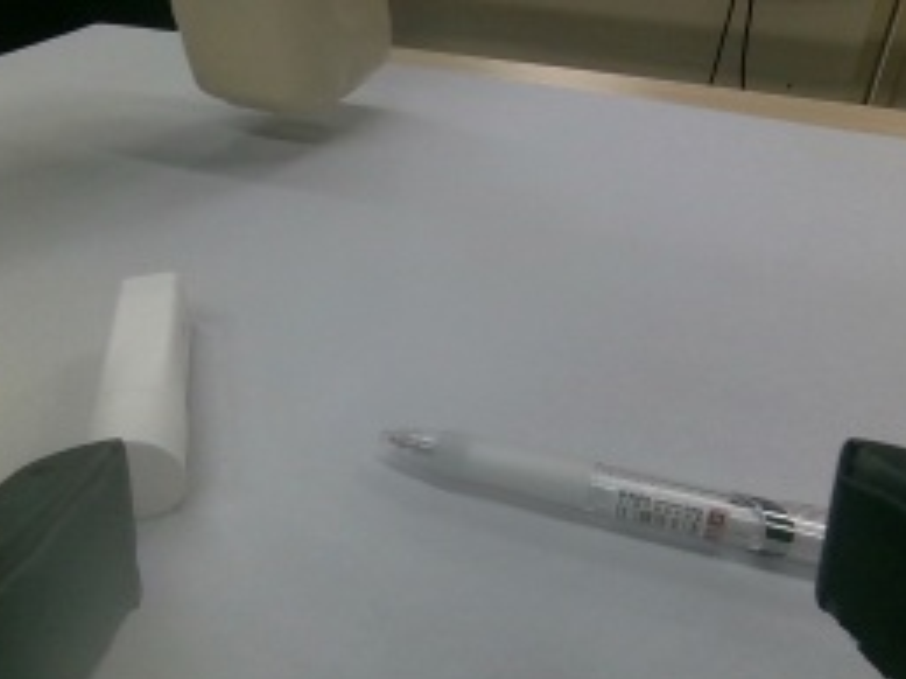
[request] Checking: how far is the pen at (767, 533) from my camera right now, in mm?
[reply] about 162 millimeters
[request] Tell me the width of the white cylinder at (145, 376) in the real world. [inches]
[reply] about 0.8 inches
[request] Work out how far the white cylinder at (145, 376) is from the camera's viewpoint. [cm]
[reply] about 19.3 centimeters
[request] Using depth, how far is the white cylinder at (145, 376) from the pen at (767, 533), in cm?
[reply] about 15.1 centimeters
